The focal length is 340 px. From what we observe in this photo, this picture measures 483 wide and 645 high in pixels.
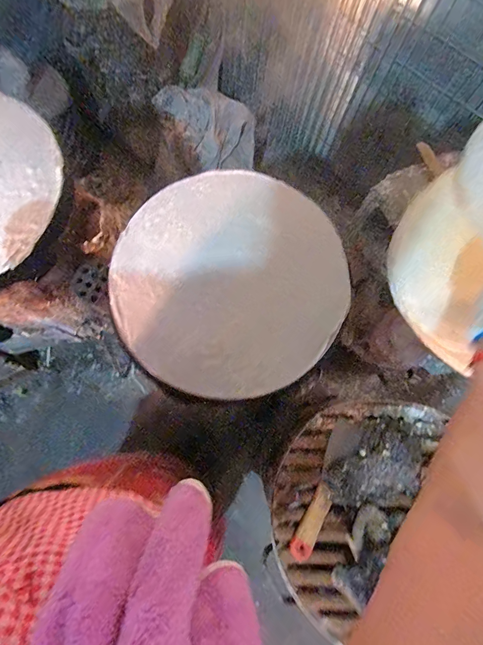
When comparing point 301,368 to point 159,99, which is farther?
point 159,99

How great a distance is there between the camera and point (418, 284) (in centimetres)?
56.0

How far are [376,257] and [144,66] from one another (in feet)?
3.83

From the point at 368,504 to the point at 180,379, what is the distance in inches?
14.18

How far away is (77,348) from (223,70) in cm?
132.3

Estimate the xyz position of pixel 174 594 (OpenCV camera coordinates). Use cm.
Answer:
(-3.4, 13.8, 17.4)

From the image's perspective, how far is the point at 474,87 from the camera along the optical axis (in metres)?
0.97

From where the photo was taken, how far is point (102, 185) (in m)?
1.61

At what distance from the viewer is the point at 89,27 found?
1138 mm

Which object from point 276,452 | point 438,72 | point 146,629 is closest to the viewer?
point 146,629

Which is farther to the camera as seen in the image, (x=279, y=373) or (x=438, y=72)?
(x=438, y=72)

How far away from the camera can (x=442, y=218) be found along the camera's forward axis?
53.6 centimetres

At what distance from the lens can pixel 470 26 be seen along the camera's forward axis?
0.89 m

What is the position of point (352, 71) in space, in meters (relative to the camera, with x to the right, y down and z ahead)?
(0.376, -0.851, 1.162)

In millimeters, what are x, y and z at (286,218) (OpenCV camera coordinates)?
(71, -165, 543)

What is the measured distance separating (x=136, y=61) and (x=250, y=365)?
1320mm

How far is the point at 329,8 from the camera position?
1075 millimetres

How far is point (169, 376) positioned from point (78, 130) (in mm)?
1363

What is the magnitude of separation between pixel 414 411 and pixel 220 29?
159.9 cm

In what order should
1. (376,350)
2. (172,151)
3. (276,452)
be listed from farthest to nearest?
(172,151)
(376,350)
(276,452)

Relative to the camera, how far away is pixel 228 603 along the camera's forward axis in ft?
0.66

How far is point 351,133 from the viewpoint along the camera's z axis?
1.30 meters

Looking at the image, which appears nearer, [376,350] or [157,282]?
[157,282]
